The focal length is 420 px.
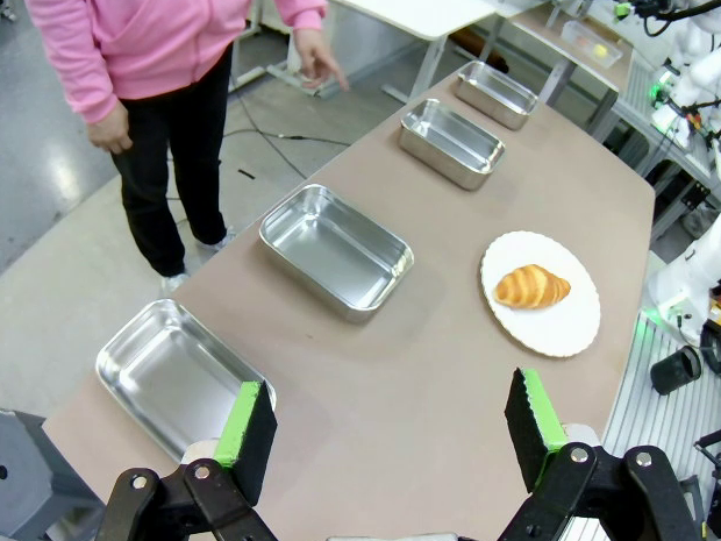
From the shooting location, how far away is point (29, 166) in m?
1.561

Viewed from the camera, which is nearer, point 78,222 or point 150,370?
point 150,370

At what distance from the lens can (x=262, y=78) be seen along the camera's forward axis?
2208 mm

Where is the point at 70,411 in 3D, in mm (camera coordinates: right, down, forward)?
(-333, 161, 385)

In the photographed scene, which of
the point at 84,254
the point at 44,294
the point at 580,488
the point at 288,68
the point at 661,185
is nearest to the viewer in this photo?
the point at 580,488

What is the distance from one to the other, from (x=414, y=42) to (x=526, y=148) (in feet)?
7.111

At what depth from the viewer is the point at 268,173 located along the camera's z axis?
5.997ft

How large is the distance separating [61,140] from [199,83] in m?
1.429

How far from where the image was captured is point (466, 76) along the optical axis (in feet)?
2.913

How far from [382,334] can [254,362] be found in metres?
0.166

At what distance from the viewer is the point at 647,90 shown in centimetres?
144.3

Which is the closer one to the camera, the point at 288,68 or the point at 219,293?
the point at 219,293

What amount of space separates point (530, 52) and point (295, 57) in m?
2.043

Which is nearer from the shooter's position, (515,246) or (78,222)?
(515,246)

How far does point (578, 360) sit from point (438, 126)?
49.5 centimetres

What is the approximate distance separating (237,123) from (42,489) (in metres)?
1.793

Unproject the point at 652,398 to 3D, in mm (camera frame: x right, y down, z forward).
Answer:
(641, 278, 738)

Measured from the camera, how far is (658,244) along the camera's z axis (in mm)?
1952

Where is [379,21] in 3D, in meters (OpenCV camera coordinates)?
(0.109, -1.391, 2.079)

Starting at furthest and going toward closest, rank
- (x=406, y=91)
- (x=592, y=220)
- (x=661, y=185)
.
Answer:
(x=406, y=91), (x=661, y=185), (x=592, y=220)

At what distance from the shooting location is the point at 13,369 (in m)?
1.143

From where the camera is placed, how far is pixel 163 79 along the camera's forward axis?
713mm

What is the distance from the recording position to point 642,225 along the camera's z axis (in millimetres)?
809
